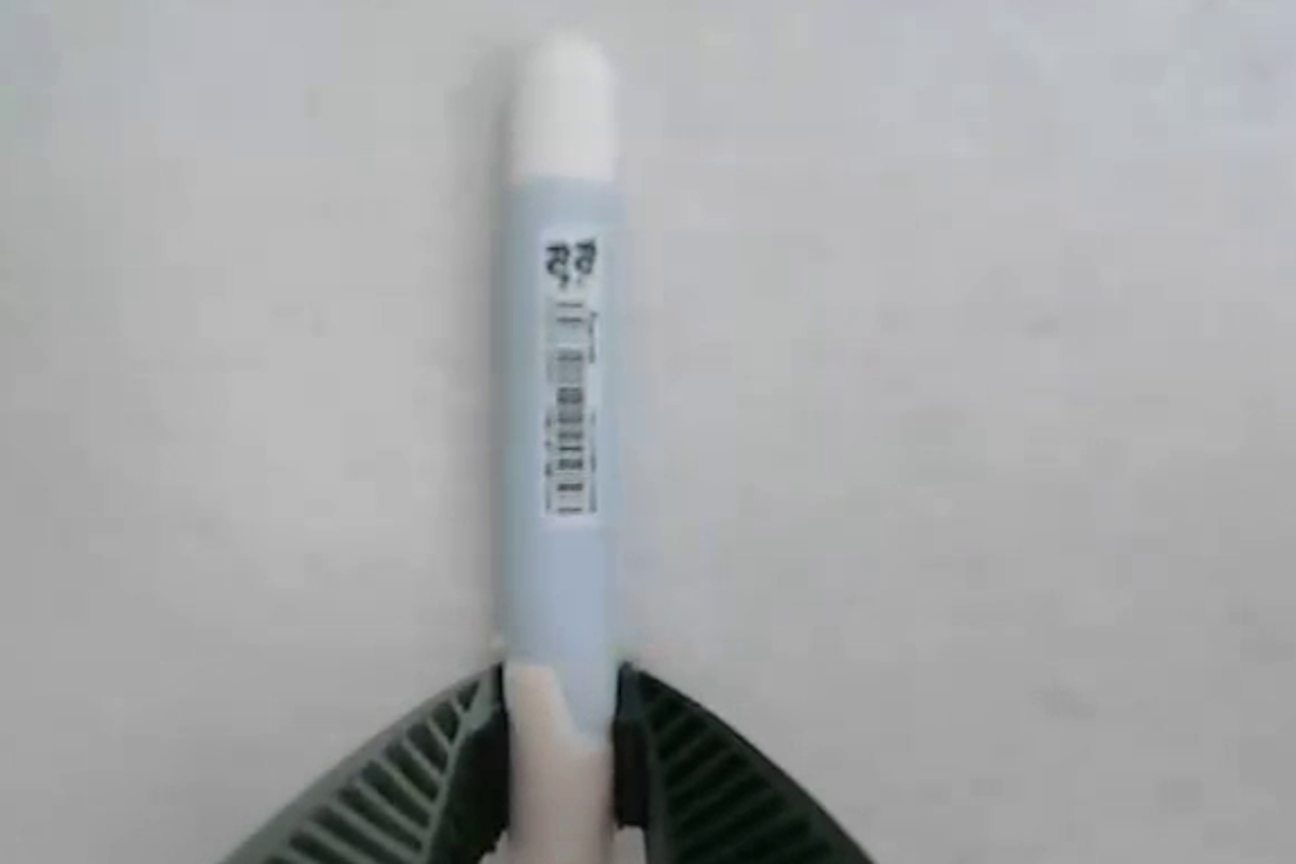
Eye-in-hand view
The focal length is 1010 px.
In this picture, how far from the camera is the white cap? 125 millimetres
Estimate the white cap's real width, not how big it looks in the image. 12 millimetres
